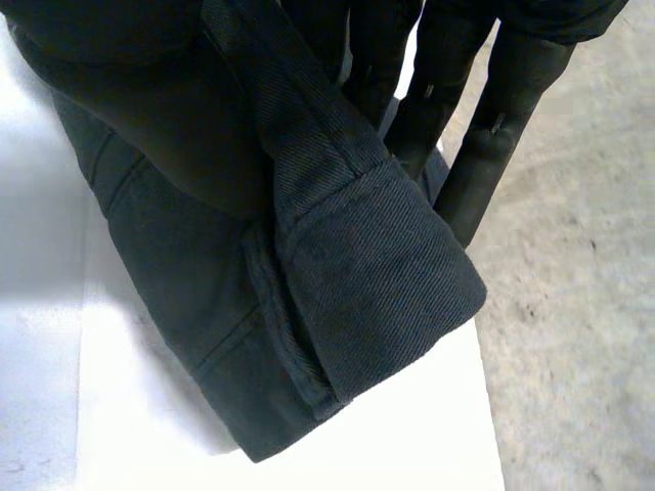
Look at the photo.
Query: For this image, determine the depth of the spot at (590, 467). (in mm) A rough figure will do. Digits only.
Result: 486
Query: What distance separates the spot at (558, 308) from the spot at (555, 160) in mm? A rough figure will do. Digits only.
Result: 205
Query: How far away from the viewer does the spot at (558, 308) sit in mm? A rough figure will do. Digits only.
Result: 531
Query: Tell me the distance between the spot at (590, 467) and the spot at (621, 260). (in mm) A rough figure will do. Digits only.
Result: 257
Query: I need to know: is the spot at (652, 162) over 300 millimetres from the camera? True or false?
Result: True.
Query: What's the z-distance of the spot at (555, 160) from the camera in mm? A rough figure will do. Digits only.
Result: 559
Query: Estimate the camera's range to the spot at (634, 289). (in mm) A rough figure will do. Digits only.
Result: 487
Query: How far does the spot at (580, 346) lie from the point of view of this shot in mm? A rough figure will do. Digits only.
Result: 510
